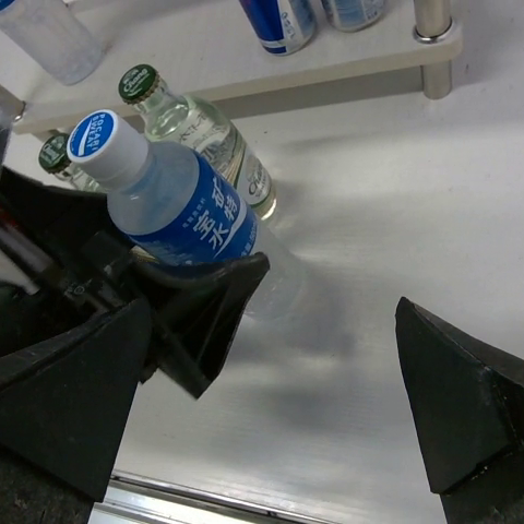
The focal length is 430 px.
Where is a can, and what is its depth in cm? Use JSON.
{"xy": [283, 24], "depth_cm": 34.0}
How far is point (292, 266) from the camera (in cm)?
34.0
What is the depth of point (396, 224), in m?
0.345
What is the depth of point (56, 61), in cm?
45.1
